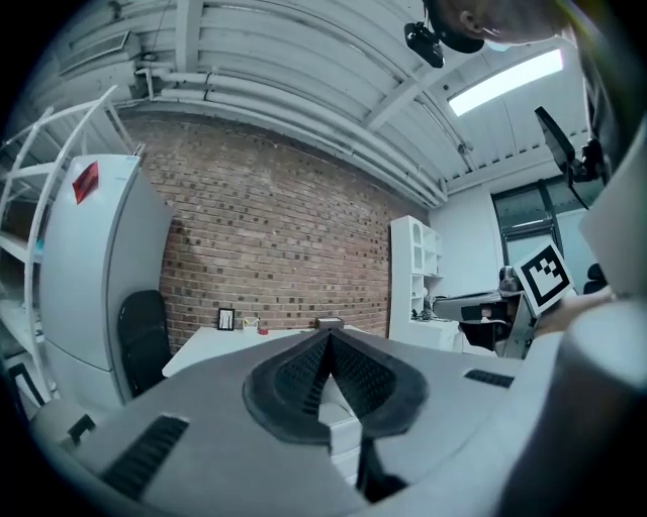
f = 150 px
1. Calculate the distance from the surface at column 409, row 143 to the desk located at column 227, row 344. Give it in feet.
8.6 feet
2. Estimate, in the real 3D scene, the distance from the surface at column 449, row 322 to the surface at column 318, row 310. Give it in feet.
4.3 feet
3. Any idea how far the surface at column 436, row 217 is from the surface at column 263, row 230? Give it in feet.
8.9 feet
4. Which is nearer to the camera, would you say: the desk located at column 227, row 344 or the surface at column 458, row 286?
the desk located at column 227, row 344
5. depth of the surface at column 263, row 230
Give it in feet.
3.6 feet
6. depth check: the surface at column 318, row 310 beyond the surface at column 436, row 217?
nope
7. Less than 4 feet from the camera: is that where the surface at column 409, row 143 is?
nope
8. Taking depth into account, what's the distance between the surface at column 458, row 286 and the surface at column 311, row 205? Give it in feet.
7.6 feet
